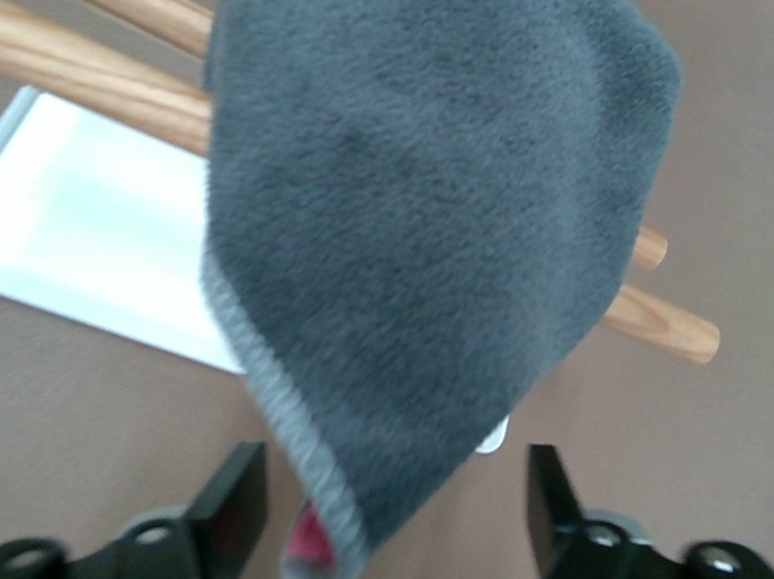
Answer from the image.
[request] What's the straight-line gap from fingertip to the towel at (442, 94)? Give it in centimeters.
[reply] Distance from the claw tips to the towel at (442, 94) is estimated at 10.1 cm.
